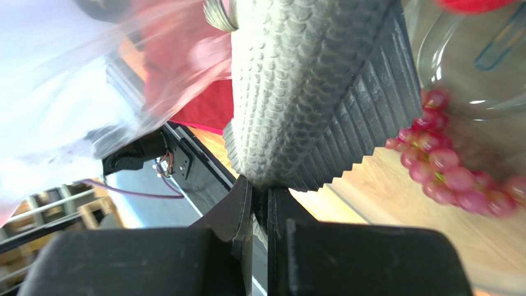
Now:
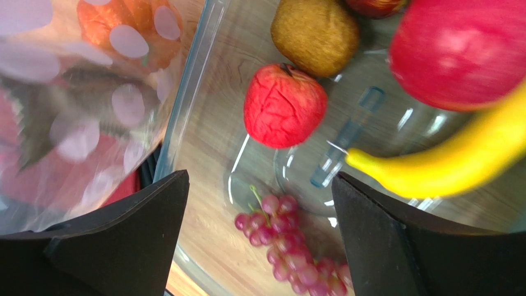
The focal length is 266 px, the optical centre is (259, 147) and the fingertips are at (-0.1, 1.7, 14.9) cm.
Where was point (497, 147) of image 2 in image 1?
out of view
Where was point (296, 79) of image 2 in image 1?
out of view
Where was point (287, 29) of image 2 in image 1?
out of view
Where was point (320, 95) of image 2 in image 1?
out of view
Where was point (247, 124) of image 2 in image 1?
out of view
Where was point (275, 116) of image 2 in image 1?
out of view
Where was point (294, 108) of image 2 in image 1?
out of view
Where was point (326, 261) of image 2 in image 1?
[483, 174]
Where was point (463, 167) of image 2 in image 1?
out of view
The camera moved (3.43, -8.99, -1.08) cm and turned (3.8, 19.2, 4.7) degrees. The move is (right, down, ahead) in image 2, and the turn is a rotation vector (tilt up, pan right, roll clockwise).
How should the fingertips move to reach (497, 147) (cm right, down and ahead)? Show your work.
In image 1: out of view, so can't triangulate
Depth by eye ≈ 16.7 cm
Right of the camera ≈ 15.2 cm
Down from the camera ≈ 0.0 cm
From the fingertips = (right, down, depth) - fingertips = (15.2, 0.0, 16.7) - (-0.1, 1.7, 14.9) = (15.3, -1.7, 1.8) cm
Between the fingers? no
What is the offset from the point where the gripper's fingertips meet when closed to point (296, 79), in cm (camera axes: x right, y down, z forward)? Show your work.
In image 1: out of view, so can't triangulate
Depth by eye ≈ 19.5 cm
Right of the camera = (x - centre x) · depth / focal length = (296 - 259) · 19.5 / 266 = 2.7 cm
Down from the camera = (y - centre y) · depth / focal length = (79 - 147) · 19.5 / 266 = -5.0 cm
From the fingertips = (right, down, depth) - fingertips = (2.7, -5.0, 19.5) - (-0.1, 1.7, 14.9) = (2.8, -6.7, 4.6) cm
Between the fingers? no
